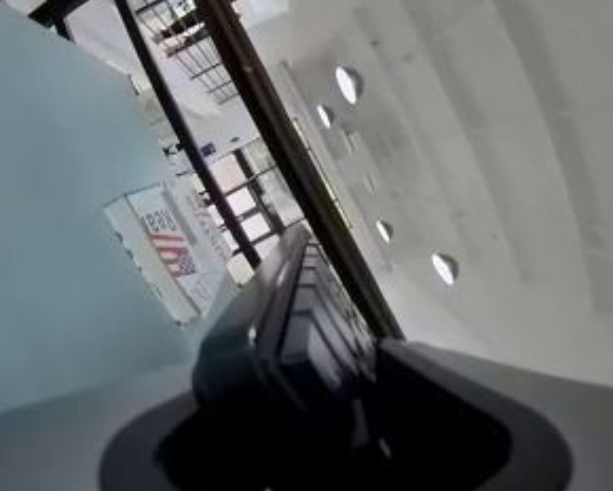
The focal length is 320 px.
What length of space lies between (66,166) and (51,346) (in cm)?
18.6

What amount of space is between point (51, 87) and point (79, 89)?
6.3 cm

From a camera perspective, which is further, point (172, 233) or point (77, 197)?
point (172, 233)

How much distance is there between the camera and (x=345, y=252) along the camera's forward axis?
753mm

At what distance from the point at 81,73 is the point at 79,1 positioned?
1.612 feet

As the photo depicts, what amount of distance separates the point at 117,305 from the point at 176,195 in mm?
215

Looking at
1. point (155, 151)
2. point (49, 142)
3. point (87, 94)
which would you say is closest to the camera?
point (49, 142)

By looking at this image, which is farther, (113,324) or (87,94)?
(87,94)

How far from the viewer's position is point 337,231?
29.12 inches

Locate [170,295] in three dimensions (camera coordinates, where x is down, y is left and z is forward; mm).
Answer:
(60, 157, 359)

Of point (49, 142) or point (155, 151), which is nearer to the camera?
point (49, 142)

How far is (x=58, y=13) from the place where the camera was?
567 mm

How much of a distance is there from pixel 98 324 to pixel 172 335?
109 mm

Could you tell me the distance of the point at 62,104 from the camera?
300 millimetres

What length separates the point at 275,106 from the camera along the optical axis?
0.656 m

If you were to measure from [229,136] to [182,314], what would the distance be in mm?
6738

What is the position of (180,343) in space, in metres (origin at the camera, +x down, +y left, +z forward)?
(0.116, 0.145, 0.360)

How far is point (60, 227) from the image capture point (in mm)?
250

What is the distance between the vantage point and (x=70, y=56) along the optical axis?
34.1cm

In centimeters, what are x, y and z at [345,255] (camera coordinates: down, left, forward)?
(2.4, -9.2, 75.4)

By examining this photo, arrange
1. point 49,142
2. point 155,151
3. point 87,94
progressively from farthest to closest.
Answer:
point 155,151, point 87,94, point 49,142

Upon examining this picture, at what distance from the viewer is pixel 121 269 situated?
31.6 cm

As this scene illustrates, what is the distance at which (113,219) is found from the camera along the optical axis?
1.066 ft
